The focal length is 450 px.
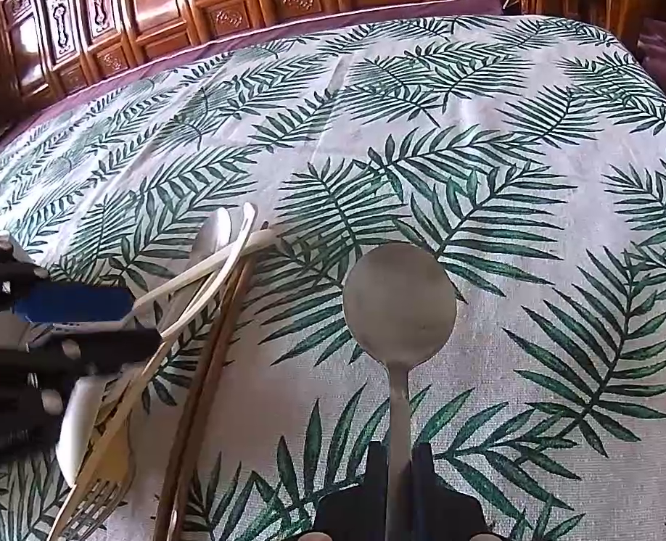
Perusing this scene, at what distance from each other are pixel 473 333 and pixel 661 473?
0.330ft

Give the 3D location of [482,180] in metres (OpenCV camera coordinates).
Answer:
(0.087, -0.056, 0.254)

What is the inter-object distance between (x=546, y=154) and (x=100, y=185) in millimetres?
391

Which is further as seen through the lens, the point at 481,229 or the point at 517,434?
the point at 481,229

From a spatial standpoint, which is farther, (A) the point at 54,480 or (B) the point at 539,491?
(A) the point at 54,480

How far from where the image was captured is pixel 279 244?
25.8 centimetres

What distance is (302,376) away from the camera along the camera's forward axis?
19.3 cm

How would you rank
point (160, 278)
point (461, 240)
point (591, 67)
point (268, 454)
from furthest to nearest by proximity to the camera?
point (591, 67), point (160, 278), point (461, 240), point (268, 454)

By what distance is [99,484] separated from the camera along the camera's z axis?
17.5cm

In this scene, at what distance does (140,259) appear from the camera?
0.288 m

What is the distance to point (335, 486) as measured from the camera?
0.155 meters

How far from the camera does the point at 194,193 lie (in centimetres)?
32.5

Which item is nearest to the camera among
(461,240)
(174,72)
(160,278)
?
(461,240)

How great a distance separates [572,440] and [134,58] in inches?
63.23

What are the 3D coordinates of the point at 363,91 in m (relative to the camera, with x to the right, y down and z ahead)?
(0.023, -0.162, 0.381)

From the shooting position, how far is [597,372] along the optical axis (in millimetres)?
157

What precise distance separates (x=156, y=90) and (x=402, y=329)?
0.583m

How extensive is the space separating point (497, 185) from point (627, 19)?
513 millimetres

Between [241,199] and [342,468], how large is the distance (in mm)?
199

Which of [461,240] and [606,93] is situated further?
[606,93]

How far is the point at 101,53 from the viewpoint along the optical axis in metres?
1.301

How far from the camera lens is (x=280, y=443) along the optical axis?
0.567ft

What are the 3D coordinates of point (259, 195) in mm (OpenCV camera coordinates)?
(-50, -51, 297)
